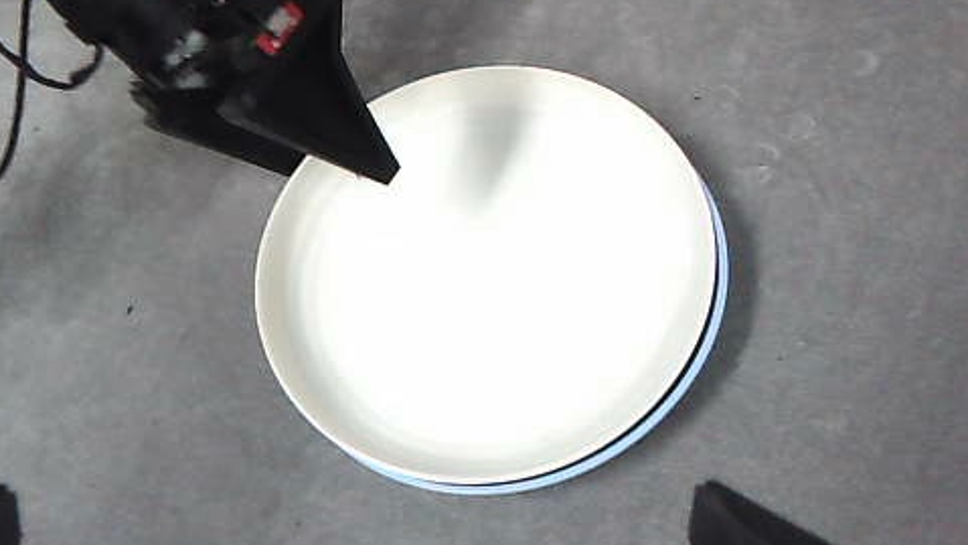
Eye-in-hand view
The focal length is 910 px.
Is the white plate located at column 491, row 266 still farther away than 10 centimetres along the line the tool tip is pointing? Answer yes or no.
Yes.
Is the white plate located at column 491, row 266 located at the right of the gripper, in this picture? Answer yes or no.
Yes.
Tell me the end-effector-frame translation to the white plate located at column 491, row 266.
Right by 6.5 centimetres / down by 7.2 centimetres / forward by 30.3 centimetres.
